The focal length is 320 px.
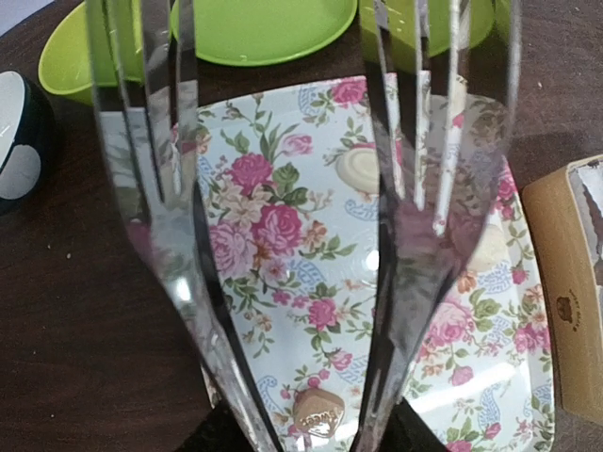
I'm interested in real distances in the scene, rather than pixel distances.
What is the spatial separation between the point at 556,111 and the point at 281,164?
24.9 cm

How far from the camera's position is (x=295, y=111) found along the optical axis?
19.7cm

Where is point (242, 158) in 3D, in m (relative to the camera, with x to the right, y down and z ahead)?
(-0.041, -0.048, 0.192)

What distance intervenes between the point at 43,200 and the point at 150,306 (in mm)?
135

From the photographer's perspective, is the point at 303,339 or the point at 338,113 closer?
the point at 303,339

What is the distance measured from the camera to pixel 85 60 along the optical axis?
0.20 meters

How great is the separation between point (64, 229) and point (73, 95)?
0.10m

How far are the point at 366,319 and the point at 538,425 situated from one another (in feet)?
0.53

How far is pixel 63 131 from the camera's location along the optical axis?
20.4 cm

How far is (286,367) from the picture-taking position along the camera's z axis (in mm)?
172

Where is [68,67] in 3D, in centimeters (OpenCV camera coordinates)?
(-19.4, -13.6, 18.1)

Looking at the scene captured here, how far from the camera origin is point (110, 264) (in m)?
0.19

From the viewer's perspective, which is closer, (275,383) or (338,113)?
(275,383)

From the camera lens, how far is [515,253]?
0.18 meters

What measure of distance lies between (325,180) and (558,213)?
15.3 cm

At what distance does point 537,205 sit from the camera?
0.18 m

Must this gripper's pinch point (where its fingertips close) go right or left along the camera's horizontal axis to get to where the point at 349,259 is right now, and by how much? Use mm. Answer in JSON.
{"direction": "right", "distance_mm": 22}

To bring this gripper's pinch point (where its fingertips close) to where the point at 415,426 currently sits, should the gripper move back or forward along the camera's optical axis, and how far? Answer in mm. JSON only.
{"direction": "back", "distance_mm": 27}

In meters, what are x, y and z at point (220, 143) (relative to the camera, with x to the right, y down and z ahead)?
(-0.057, -0.059, 0.194)

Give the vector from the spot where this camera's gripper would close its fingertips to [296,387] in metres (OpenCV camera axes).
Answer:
(-0.008, 0.035, 0.077)

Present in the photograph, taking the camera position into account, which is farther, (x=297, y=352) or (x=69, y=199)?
(x=69, y=199)

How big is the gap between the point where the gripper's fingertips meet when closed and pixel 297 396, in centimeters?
8.7

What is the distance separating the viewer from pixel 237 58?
19.8 cm

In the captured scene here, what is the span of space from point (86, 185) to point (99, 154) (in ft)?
0.08

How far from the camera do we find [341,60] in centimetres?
21.2
